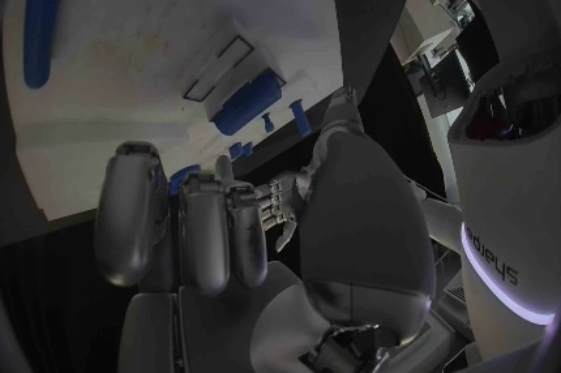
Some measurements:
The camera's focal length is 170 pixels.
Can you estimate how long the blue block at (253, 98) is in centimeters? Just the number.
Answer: 6.0
